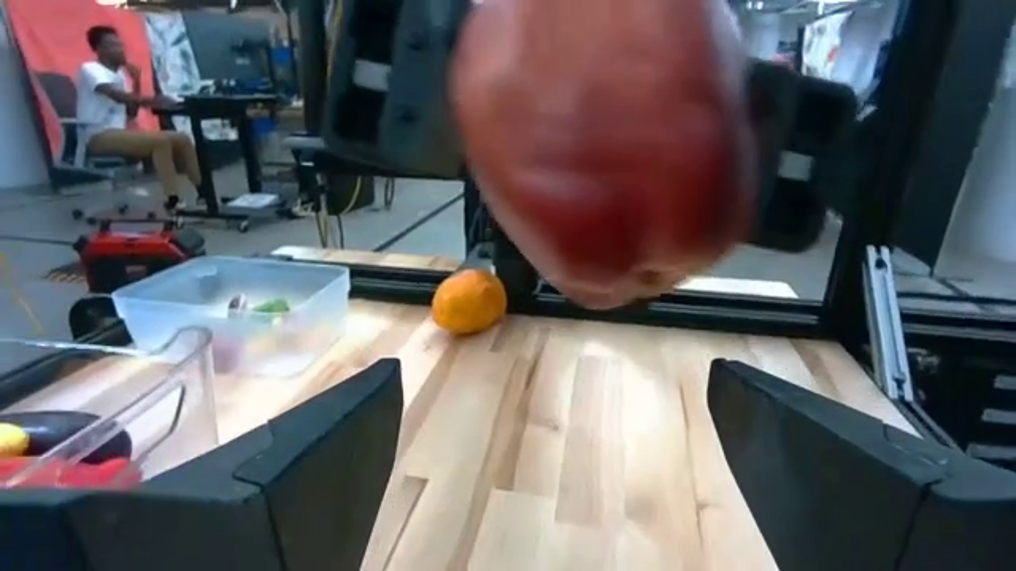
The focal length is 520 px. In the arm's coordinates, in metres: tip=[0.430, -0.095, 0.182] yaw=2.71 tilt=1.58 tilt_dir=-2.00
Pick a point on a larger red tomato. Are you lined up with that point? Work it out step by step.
Larger red tomato: at (597, 81)
Spot straight below the gripper: (560, 380)
Offset right in the image ≈ 0.000 m
Offset up in the image ≈ -0.001 m
Image right, in the arm's axes = (cos(yaw), sin(yaw)) = (cos(2.71), sin(2.71)) = (-0.908, 0.418)
Image up, in the arm's axes = (-sin(yaw), cos(yaw)) = (-0.418, -0.908)
Move = offset right × image right + offset up × image up = 0.000 × (-0.908, 0.418) + (-0.001) × (-0.418, -0.908) = (0.000, 0.001) m
New position = tip + move = (0.430, -0.095) + (0.000, 0.001) = (0.430, -0.094) m
Length of the move = √(0.000² + 0.001²) = 0.001 m
Lined up (within 0.02 m)? 0.001 < 0.02, so yes
